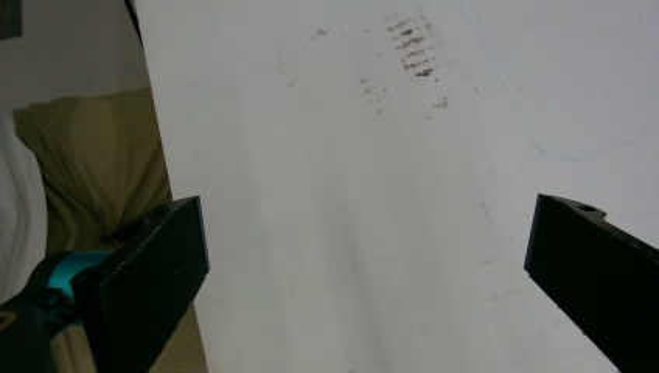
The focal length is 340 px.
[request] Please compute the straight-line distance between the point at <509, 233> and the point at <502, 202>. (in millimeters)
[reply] about 25 mm
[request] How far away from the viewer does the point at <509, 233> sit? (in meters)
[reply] about 0.262 m
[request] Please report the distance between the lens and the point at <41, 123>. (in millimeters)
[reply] about 407 mm
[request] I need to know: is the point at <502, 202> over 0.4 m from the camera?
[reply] no
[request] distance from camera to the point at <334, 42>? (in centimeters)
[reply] about 31.4 cm
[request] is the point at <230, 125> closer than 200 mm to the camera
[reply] no
